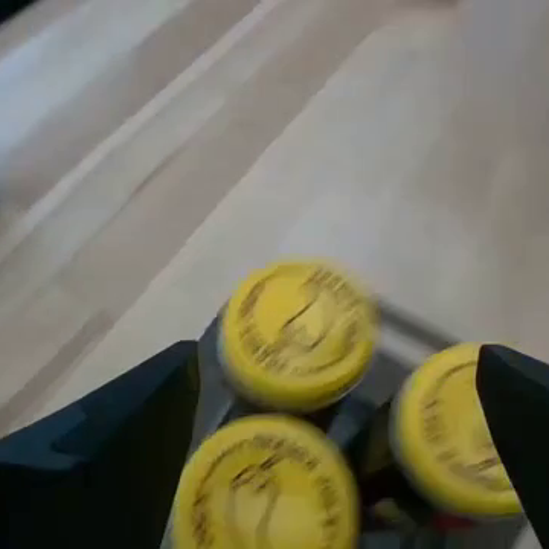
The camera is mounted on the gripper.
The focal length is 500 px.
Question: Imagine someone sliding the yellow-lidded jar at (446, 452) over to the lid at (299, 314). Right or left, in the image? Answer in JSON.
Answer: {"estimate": "left"}

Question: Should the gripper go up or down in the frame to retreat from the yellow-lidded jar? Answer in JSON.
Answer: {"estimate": "up"}

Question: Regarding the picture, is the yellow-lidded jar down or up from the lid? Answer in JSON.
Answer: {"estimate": "down"}

